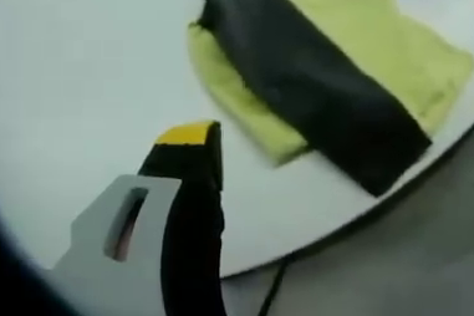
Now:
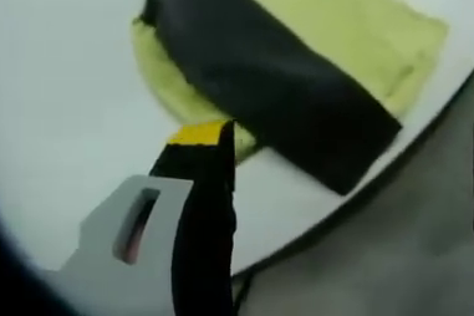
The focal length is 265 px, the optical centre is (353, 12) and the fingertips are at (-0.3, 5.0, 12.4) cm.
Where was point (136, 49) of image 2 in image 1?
[191, 50]
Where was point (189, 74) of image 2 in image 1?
[248, 79]
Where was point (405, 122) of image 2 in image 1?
[434, 139]
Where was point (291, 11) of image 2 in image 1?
[341, 33]
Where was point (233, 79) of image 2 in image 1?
[286, 87]
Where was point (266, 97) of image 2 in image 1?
[316, 107]
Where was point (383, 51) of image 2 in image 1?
[419, 77]
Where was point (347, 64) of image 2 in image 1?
[390, 84]
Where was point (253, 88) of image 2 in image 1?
[306, 98]
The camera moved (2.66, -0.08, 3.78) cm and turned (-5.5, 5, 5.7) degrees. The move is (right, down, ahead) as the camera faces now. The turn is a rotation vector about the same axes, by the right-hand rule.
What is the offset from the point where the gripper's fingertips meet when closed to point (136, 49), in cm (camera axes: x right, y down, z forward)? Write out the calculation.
Same point in image 1: (191, 50)
Lens distortion: too large to triangulate
Estimated depth ≈ 20.2 cm
Right of the camera ≈ -22.4 cm
Down from the camera ≈ 3.8 cm
Offset = (right, down, depth) - fingertips = (-22.4, 3.8, 20.2) - (-0.3, 5.0, 12.4) = (-22.1, -1.2, 7.8) cm
Between the fingers? no
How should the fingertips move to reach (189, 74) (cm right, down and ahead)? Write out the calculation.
Same point in image 1: (248, 79)
Lens distortion: too large to triangulate
Estimated depth ≈ 19.8 cm
Right of the camera ≈ -14.6 cm
Down from the camera ≈ 5.5 cm
Offset = (right, down, depth) - fingertips = (-14.6, 5.5, 19.8) - (-0.3, 5.0, 12.4) = (-14.3, 0.5, 7.4) cm
Between the fingers? no
